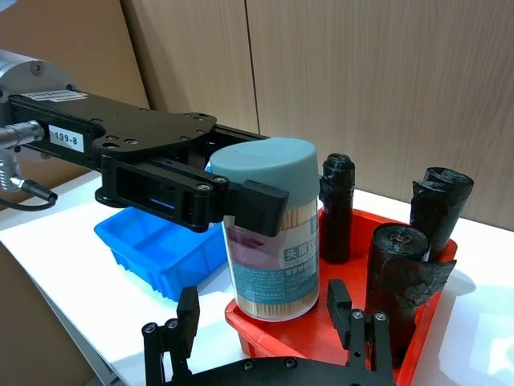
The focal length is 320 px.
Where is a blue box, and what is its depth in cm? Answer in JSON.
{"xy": [145, 243], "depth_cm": 55.3}
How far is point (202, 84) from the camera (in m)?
0.784
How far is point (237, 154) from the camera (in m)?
0.147
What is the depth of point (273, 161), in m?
0.133
